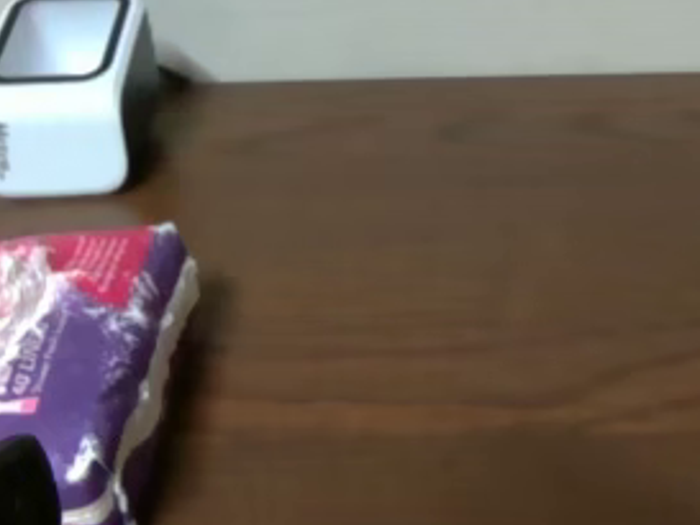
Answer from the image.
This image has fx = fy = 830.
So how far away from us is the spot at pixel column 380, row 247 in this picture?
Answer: 16.8 in
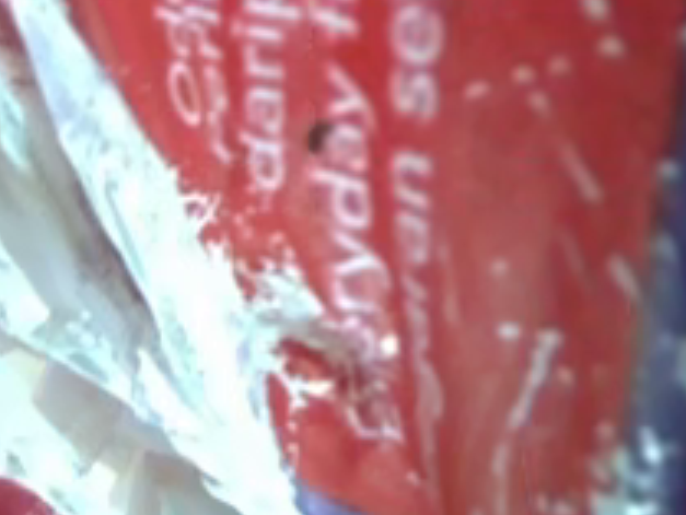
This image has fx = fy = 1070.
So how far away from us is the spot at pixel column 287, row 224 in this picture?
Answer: 2.8 in
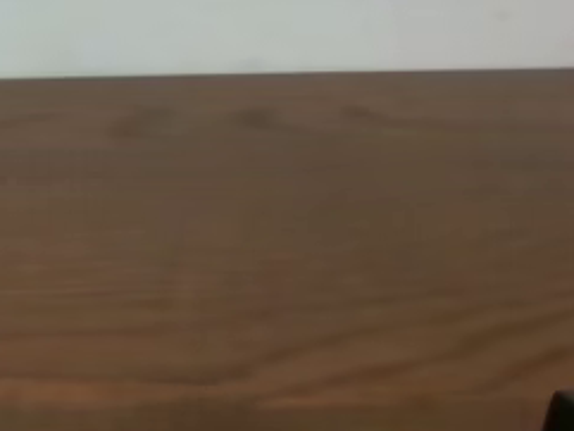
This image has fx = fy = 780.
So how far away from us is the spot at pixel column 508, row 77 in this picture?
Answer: 25.4 in
